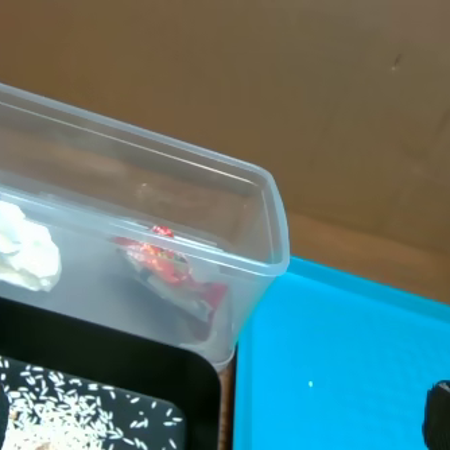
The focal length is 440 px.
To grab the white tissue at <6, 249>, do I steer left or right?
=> left
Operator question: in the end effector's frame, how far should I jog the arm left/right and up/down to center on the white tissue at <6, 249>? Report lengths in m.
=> 0.134 to the left / 0.052 down
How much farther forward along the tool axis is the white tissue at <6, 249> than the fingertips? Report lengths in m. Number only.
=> 0.174
